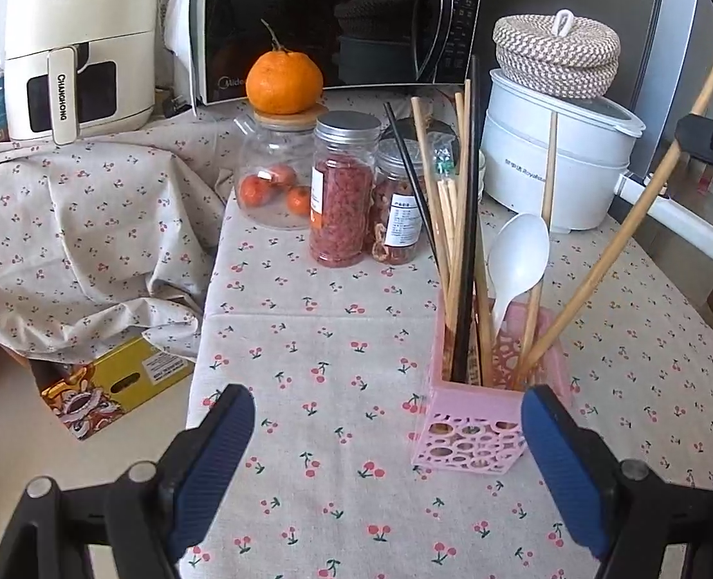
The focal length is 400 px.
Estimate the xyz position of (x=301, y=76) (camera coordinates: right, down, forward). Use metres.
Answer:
(-0.058, -0.213, 0.355)

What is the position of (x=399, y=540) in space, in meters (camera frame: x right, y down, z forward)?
(0.024, 0.155, 0.208)

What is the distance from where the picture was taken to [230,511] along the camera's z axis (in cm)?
21.4

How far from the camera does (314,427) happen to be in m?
0.269

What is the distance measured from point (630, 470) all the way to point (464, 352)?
15.3cm

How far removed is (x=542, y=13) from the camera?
56.6 cm

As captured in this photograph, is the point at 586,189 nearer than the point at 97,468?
Yes

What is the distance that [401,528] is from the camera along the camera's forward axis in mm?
214

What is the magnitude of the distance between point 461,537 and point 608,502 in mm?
188

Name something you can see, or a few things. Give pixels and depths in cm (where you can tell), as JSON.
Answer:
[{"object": "white spoon", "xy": [516, 261], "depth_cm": 21.9}, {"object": "microwave", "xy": [339, 4], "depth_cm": 42.7}, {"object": "orange", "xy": [283, 81], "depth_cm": 35.0}, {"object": "cream air fryer", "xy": [75, 42]}, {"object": "white electric pot", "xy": [565, 158], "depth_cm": 41.4}, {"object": "cherry-print tablecloth", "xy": [339, 525], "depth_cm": 21.4}]

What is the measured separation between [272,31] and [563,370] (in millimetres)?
476

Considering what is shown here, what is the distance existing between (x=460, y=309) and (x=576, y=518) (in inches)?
5.94

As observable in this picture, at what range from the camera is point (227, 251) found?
1.327 feet

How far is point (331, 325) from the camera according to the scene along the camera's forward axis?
0.341 metres

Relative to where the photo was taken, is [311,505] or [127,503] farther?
[311,505]

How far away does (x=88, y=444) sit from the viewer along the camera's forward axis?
1.690 feet

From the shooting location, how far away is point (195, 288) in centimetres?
55.9

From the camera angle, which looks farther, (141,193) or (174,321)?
(174,321)
